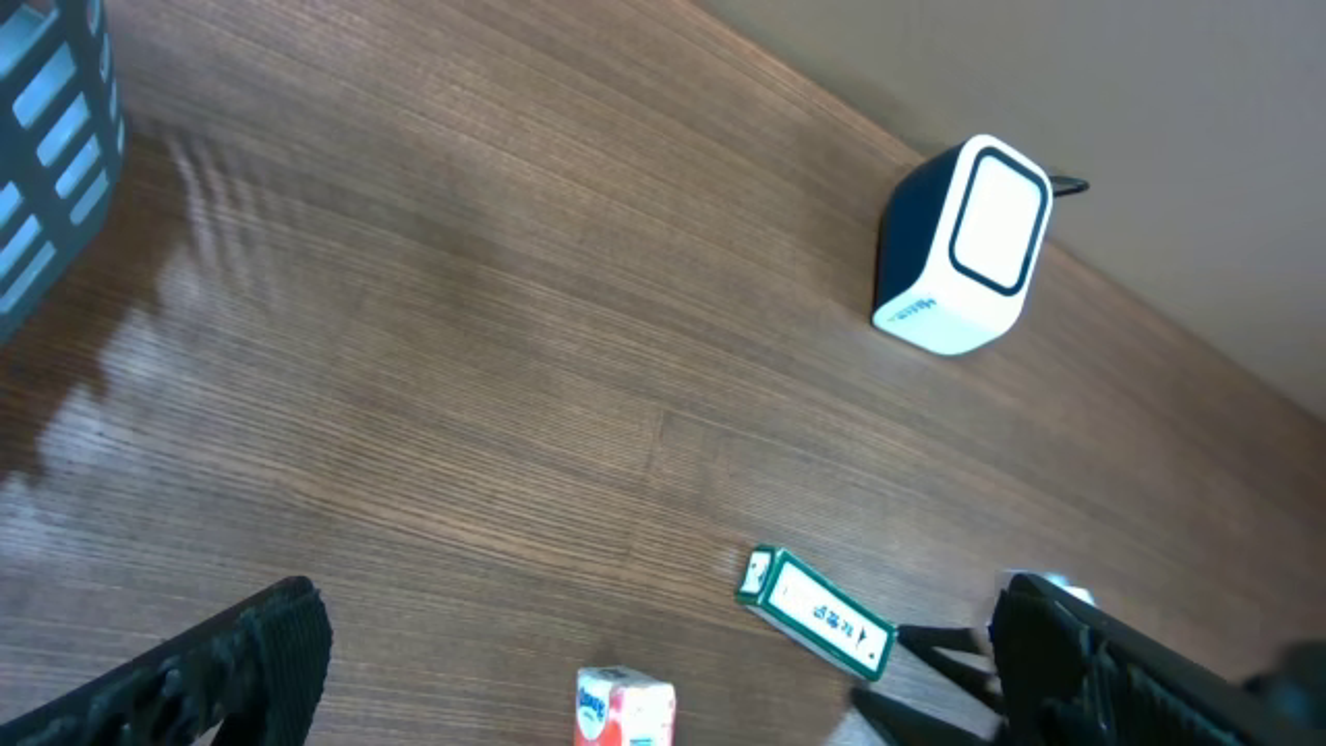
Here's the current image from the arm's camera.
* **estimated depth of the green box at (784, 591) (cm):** 36.4
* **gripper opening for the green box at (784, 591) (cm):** 3.7
